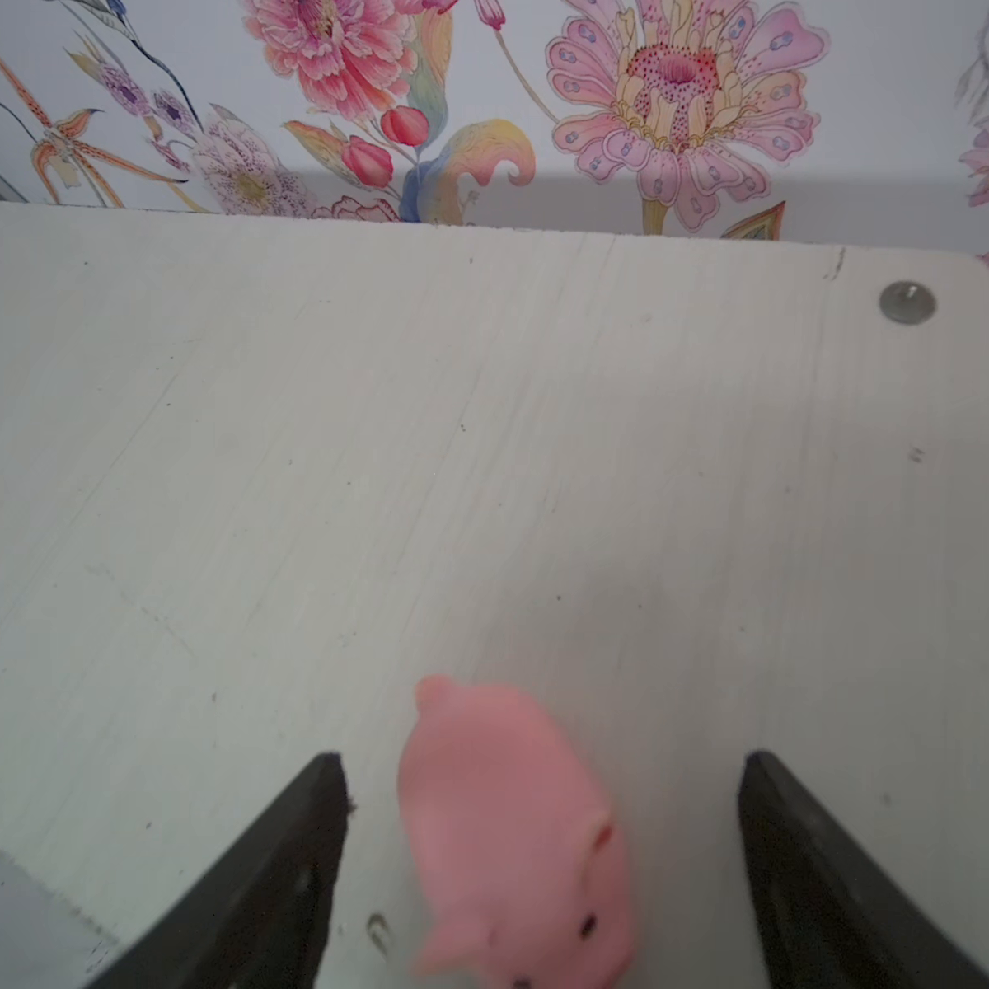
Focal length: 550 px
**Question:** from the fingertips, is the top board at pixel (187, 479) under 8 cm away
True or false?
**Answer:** false

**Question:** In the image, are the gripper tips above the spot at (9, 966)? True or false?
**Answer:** True.

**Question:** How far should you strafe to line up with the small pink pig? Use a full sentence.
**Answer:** The off-center distance of the small pink pig from the gripper centerline is 0.6 cm left.

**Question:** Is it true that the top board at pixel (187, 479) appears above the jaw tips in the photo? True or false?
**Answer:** True.

